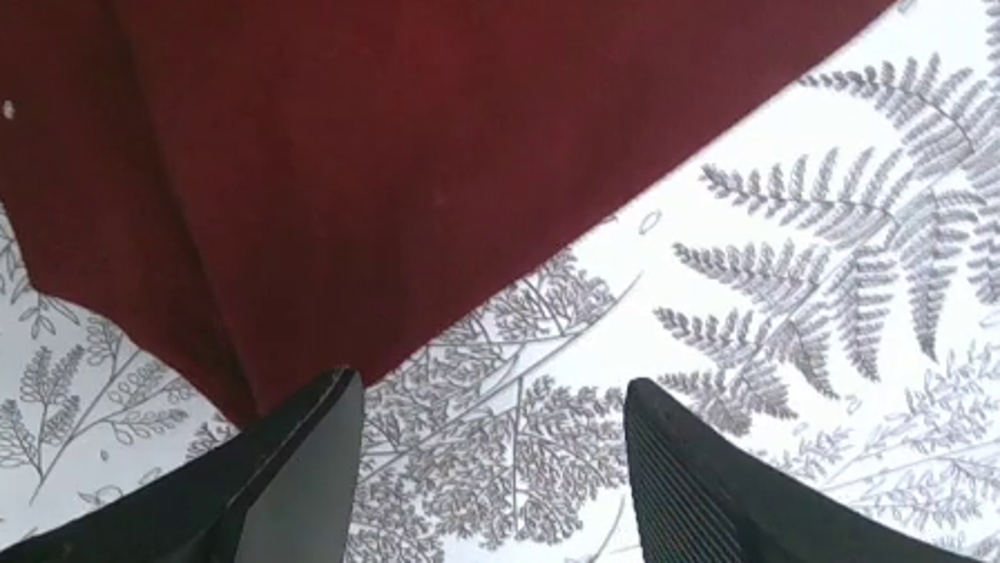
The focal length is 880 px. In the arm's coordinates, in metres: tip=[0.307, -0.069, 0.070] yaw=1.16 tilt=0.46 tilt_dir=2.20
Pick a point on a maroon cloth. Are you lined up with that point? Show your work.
Maroon cloth: pixel (422, 12)
Going straight down, the gripper lands at: (434, 268)
Error right in the picture ≈ -0.002 m
Error up in the picture ≈ 0.054 m
Picture right, in the arm's axes = (cos(yaw), sin(yaw)) = (cos(1.16), sin(1.16)) = (0.399, 0.917)
Picture up, in the arm's axes = (-sin(yaw), cos(yaw)) = (-0.917, 0.399)
Move = error right * picture right + error up * picture up = -0.002 * (0.399, 0.917) + 0.054 * (-0.917, 0.399) = (-0.050, 0.020) m
New position = tip + move = (0.307, -0.069) + (-0.050, 0.020) = (0.257, -0.049) m
Distance to move = sqrt((-0.050)^2 + 0.020^2) = 0.054 m
Lined up (within 0.02 m)? 0.054 >= 0.02, so no
